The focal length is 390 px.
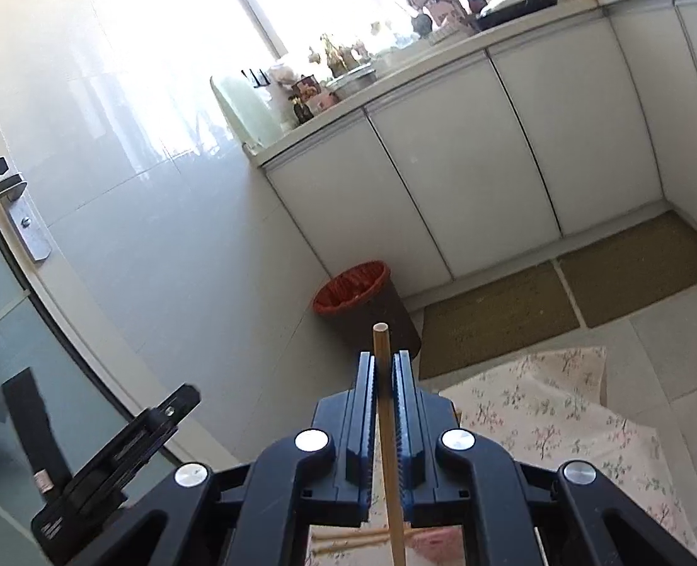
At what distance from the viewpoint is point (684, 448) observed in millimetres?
476

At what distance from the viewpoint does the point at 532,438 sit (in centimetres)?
47.8

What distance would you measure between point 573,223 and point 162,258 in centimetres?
119.5

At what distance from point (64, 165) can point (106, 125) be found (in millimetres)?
177

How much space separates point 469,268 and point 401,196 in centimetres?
34.3

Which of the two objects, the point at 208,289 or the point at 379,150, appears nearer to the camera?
the point at 208,289

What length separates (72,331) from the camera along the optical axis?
46.1 centimetres

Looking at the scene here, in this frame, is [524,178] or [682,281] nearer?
[682,281]

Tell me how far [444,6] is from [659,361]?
1.437m

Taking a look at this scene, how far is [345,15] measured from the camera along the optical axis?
4.836 feet

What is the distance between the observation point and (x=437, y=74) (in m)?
0.965

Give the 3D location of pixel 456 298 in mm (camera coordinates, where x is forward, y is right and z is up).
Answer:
(1363, 388, -57)

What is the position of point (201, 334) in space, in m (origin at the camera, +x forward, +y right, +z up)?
(0.836, -0.335, -0.117)

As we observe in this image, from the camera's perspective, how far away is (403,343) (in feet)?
3.960

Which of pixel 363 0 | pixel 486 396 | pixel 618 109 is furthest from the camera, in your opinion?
pixel 363 0

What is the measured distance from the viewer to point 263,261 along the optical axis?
3.695ft

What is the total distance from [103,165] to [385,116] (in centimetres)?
78.4

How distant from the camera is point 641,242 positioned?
0.982 metres

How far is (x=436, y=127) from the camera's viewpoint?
105.1cm

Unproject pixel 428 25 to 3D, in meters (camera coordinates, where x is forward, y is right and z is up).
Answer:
(1.358, 0.317, 1.092)

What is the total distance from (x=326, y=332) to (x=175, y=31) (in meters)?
1.169

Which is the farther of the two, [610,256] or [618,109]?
[610,256]

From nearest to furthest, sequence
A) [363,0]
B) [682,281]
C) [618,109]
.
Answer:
[682,281] < [618,109] < [363,0]
